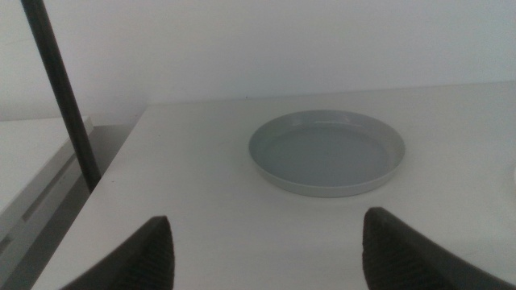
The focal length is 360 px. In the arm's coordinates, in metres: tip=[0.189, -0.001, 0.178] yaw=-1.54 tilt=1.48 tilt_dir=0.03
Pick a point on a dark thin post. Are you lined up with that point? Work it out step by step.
Dark thin post: pixel (65, 96)
Going straight down, the gripper lands: below the image
Offset right in the image ≈ -0.214 m
Offset up in the image ≈ 0.291 m
Image right, in the arm's axes = (cos(yaw), sin(yaw)) = (cos(-1.54), sin(-1.54)) = (0.031, -1.000)
Image up, in the arm's axes = (-sin(yaw), cos(yaw)) = (1.000, 0.031)
Move = offset right × image right + offset up × image up = -0.214 × (0.031, -1.000) + 0.291 × (1.000, 0.031) = (0.284, 0.223) m
New position = tip + move = (0.189, -0.001) + (0.284, 0.223) = (0.473, 0.222) m
Length of the move = √(0.284² + 0.223²) = 0.361 m
Lined up (within 0.02 m)? 0.361 ≥ 0.02, so no
